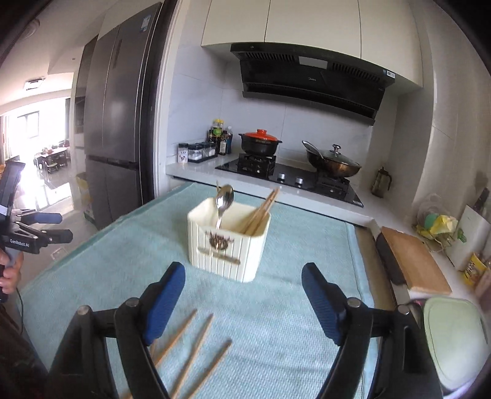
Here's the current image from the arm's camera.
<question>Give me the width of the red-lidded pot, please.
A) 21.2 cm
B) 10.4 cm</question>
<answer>A</answer>
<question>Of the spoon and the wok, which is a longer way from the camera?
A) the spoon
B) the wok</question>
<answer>B</answer>
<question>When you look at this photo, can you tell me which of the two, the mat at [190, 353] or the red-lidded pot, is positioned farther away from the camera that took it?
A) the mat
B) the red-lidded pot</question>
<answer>B</answer>
